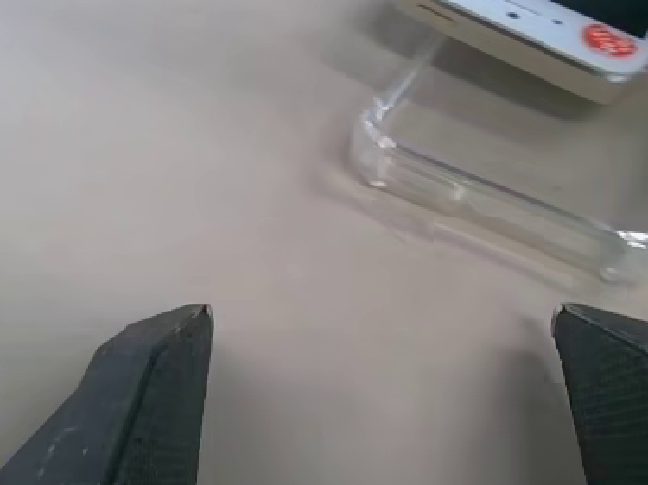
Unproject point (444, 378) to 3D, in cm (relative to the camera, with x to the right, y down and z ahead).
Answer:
(1.9, 2.1, 10.4)

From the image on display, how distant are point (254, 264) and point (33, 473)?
0.199ft

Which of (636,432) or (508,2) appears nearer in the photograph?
(636,432)

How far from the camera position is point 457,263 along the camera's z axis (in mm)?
121

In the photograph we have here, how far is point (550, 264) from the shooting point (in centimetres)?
12.2

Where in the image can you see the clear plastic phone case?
(529, 170)

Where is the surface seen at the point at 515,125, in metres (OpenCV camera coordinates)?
(0.040, -0.024, 0.142)

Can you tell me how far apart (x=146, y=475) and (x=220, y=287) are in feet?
0.162

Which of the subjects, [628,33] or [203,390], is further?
[628,33]

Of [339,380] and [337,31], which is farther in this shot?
[337,31]

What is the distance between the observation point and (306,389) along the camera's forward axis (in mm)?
101

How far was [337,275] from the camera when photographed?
11.6 centimetres

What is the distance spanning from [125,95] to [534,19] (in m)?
0.082

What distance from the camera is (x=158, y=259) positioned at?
11.4cm

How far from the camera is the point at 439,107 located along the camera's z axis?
14.4cm

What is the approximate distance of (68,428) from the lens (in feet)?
0.212

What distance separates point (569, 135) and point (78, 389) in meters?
0.111

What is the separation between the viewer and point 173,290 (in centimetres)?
11.1
